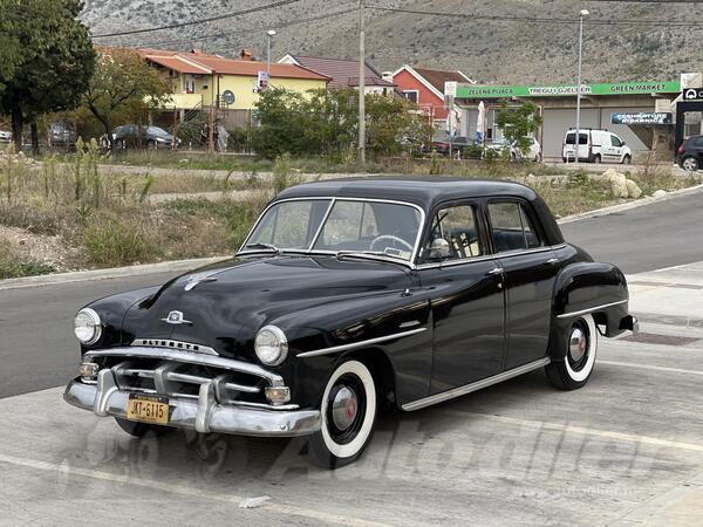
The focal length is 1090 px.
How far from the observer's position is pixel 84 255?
639 inches

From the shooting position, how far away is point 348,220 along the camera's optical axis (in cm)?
734

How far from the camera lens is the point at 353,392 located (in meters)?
6.35

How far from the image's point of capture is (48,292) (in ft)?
46.6

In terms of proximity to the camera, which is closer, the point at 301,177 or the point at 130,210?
the point at 130,210

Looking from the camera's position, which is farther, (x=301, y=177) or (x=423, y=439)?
(x=301, y=177)

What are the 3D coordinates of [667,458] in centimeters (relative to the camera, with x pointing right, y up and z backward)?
(190, -117, -654)

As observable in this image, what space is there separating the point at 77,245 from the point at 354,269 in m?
10.6

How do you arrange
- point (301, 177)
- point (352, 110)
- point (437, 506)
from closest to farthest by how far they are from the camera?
1. point (437, 506)
2. point (301, 177)
3. point (352, 110)

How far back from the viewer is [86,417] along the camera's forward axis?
759 cm

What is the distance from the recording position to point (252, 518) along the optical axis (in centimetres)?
547

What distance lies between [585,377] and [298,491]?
339 centimetres

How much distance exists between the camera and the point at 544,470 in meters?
6.31

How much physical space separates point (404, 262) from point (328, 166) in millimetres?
28722

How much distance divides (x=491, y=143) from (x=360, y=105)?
971 centimetres

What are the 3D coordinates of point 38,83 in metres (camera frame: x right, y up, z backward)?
(-12.85, 7.37, -44.53)

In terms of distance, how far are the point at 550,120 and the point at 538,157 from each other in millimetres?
23826

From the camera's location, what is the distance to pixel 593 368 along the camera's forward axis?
918cm

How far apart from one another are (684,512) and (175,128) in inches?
1708

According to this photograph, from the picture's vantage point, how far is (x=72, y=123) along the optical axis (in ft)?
186

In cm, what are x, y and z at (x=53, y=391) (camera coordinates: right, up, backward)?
(-228, -98, -830)

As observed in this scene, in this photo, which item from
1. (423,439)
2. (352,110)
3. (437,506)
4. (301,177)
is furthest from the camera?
(352,110)

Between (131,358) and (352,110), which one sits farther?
(352,110)
